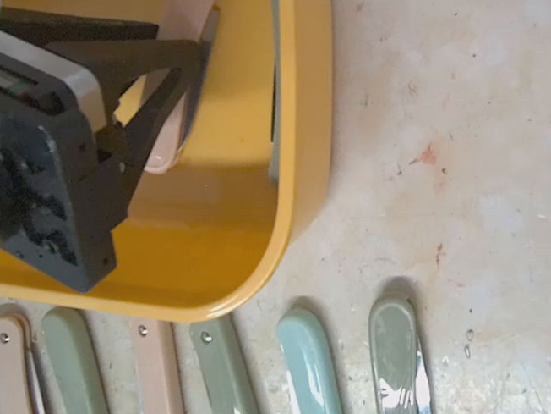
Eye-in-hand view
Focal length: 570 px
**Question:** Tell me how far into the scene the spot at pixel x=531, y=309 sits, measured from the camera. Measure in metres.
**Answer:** I'd say 0.234 metres.

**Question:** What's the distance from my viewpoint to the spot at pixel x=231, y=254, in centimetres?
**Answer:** Roughly 26.6 centimetres from the viewpoint.

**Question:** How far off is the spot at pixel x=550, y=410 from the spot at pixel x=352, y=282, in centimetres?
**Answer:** Close to 10.1 centimetres.

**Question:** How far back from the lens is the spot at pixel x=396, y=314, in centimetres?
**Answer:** Somewhere near 25.9 centimetres.

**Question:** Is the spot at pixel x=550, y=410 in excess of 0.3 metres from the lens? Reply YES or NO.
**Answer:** NO

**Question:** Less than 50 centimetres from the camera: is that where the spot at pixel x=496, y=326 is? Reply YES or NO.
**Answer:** YES

